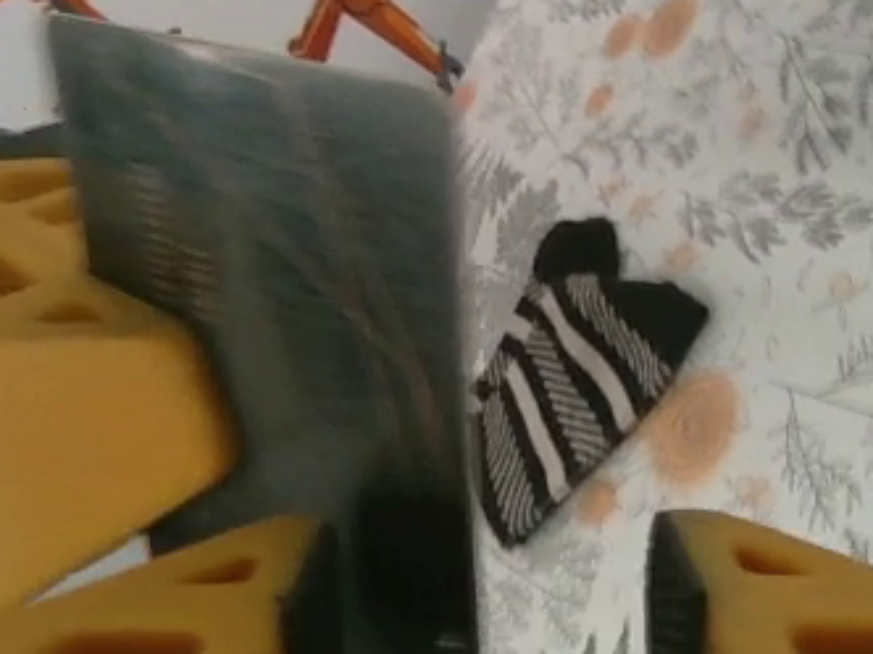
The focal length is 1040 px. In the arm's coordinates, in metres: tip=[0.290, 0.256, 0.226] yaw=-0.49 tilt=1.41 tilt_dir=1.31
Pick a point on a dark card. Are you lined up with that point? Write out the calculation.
Dark card: pixel (277, 258)
Where the gripper would land, going straight down: (495, 566)
Error right in the image ≈ 0.009 m (measured parallel to the ground, though from here the point appears left of the landing spot)
Error up in the image ≈ 0.016 m
Image right, in the arm's axes = (cos(yaw), sin(yaw)) = (cos(-0.49), sin(-0.49)) = (0.882, -0.471)
Image up, in the arm's axes = (-sin(yaw), cos(yaw)) = (0.471, 0.882)
Move = error right · image right + error up · image up = 0.009 · (0.882, -0.471) + 0.016 · (0.471, 0.882) = (0.015, 0.010) m
New position = tip + move = (0.290, 0.256) + (0.015, 0.010) = (0.305, 0.266) m
Length of the move = √(0.015² + 0.010²) = 0.018 m
Lined up (within 0.02 m)? 0.018 < 0.02, so yes
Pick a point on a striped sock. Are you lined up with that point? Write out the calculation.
Striped sock: pixel (566, 363)
Where the gripper would land, going straight down: (495, 566)
Error right in the image ≈ -0.196 m (measured parallel to the ground, though from here the point appears right of the landing spot)
Error up in the image ≈ 0.236 m
Image right, in the arm's axes = (cos(yaw), sin(yaw)) = (cos(-0.49), sin(-0.49)) = (0.882, -0.471)
Image up, in the arm's axes = (-sin(yaw), cos(yaw)) = (0.471, 0.882)
Move = error right · image right + error up · image up = -0.196 · (0.882, -0.471) + 0.236 · (0.471, 0.882) = (-0.062, 0.300) m
New position = tip + move = (0.290, 0.256) + (-0.062, 0.300) = (0.228, 0.556) m
Length of the move = √((-0.062)² + 0.300²) = 0.306 m
Lined up (within 0.02 m)? 0.306 ≥ 0.02, so no
